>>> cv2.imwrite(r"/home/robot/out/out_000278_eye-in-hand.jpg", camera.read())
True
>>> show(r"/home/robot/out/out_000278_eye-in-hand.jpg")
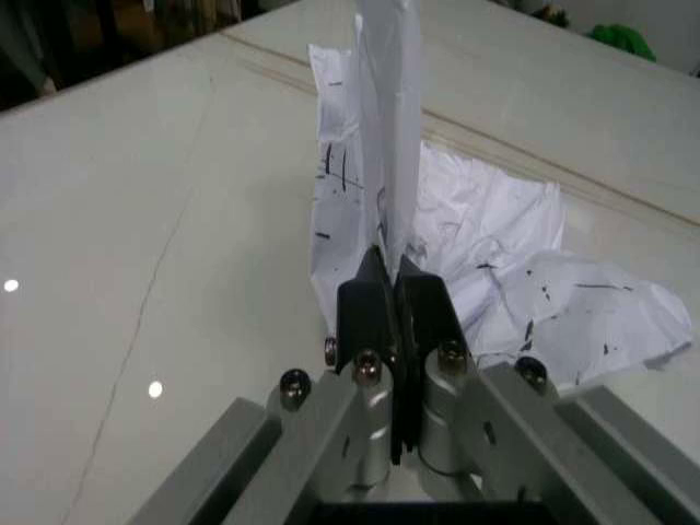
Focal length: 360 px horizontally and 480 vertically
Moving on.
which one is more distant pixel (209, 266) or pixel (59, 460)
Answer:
pixel (209, 266)
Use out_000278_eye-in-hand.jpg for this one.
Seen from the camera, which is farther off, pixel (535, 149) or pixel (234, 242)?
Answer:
pixel (535, 149)
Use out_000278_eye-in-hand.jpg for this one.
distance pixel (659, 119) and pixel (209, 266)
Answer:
18 inches
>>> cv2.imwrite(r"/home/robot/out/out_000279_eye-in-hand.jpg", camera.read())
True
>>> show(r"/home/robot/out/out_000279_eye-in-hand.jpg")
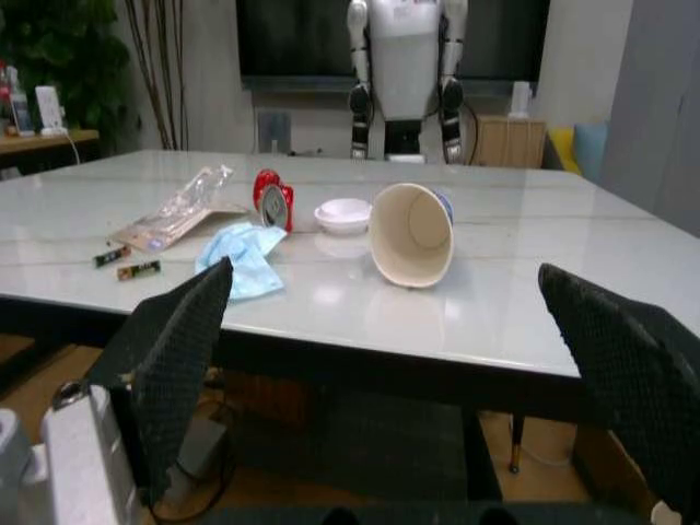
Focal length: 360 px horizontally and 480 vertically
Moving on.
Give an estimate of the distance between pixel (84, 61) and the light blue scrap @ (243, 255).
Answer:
111 inches
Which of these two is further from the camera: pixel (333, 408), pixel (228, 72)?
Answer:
pixel (228, 72)
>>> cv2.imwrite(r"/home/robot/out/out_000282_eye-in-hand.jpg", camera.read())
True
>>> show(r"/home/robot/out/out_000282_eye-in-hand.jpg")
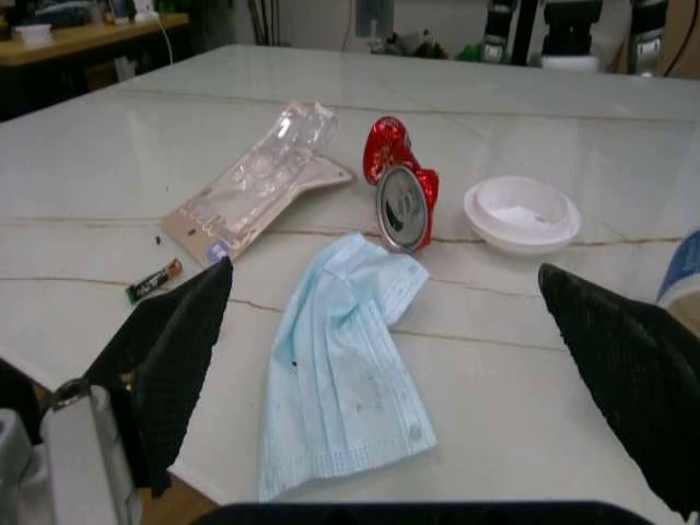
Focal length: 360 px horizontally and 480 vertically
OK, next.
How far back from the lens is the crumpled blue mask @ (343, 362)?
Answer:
8 inches
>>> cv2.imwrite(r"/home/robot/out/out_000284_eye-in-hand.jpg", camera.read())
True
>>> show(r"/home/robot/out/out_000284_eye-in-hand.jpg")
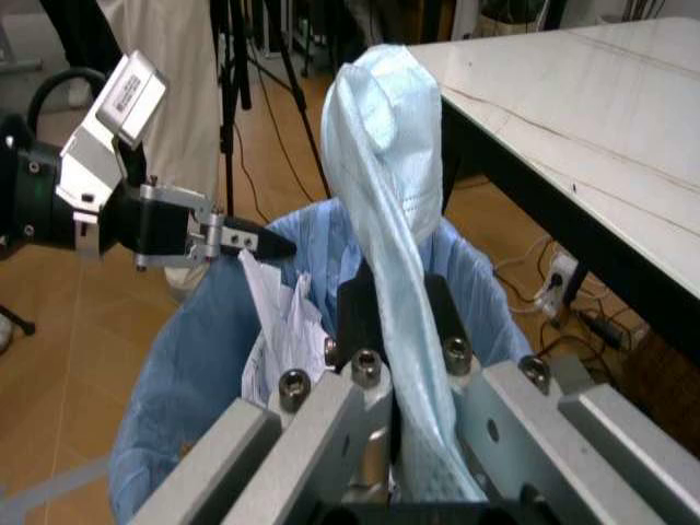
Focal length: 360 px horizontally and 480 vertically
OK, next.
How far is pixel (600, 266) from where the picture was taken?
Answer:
12 inches
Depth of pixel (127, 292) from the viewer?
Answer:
53 inches
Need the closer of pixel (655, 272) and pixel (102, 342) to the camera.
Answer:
pixel (655, 272)
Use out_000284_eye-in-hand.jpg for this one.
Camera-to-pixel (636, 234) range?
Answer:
11 inches
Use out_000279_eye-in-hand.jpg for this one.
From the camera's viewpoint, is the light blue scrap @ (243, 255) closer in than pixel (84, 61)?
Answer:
yep
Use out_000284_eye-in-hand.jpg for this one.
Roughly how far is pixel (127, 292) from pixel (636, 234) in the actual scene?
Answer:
59 inches
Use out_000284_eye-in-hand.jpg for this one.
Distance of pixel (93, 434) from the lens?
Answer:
40 inches
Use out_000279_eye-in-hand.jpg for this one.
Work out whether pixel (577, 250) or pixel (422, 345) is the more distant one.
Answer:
pixel (577, 250)
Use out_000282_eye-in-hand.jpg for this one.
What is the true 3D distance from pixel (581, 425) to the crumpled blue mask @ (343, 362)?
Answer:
5 inches
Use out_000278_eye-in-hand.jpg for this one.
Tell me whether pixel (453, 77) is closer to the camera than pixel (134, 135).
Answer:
nope
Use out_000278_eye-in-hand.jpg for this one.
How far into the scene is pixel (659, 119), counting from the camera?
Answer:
14 inches
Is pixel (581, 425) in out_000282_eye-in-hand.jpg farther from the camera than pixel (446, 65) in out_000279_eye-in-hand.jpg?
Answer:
nope
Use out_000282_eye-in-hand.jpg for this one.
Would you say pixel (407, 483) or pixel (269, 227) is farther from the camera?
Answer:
pixel (269, 227)
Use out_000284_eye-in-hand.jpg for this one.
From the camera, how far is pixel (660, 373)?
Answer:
35 inches
